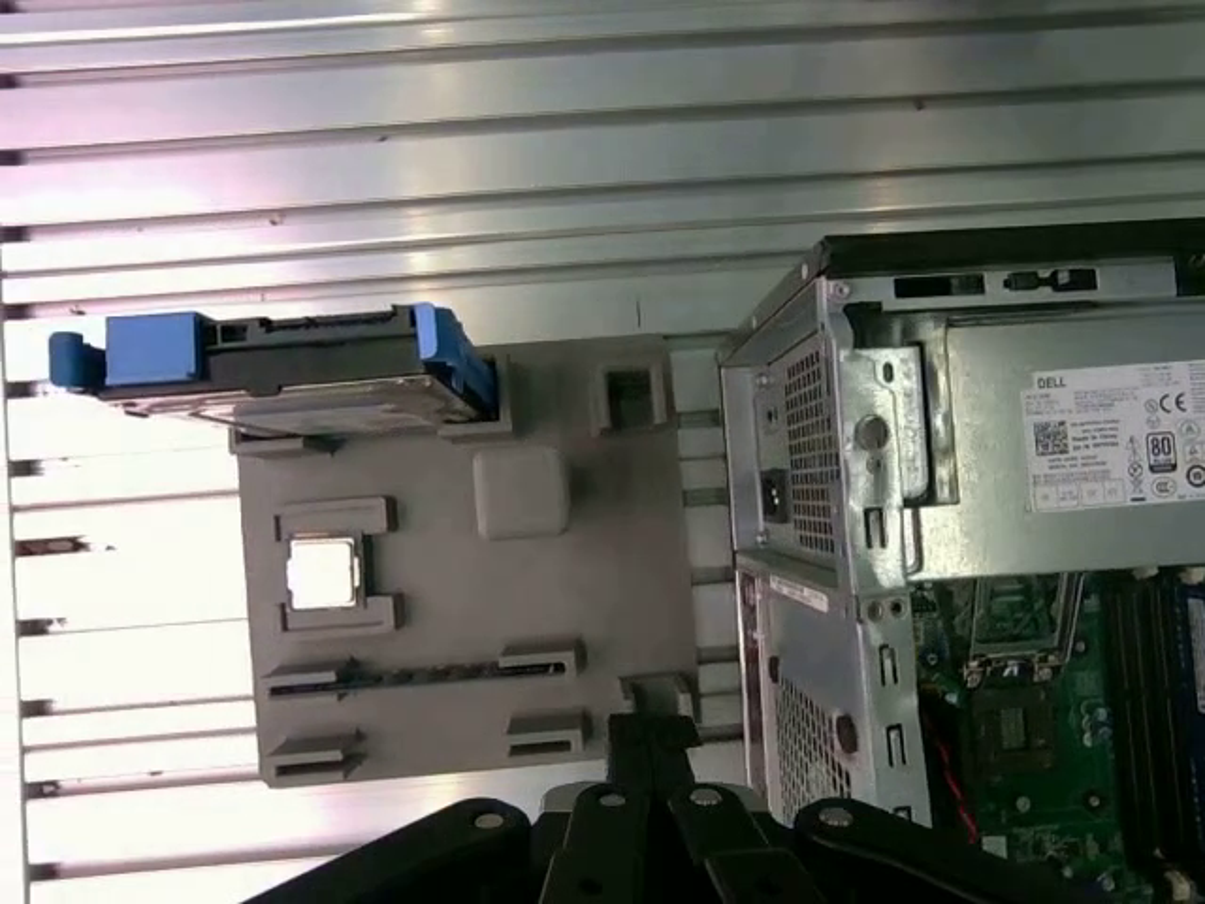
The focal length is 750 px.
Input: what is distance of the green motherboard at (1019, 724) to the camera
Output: around 36.0 cm
